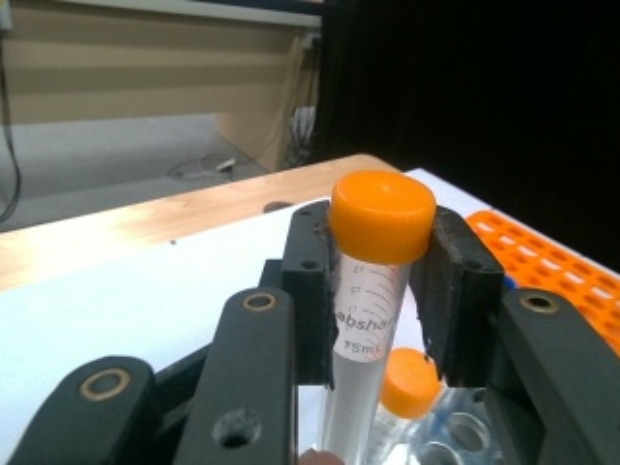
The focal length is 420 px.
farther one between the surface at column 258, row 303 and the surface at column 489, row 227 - the surface at column 489, row 227
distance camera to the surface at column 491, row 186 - 1.19 m
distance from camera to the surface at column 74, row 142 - 1.81 m
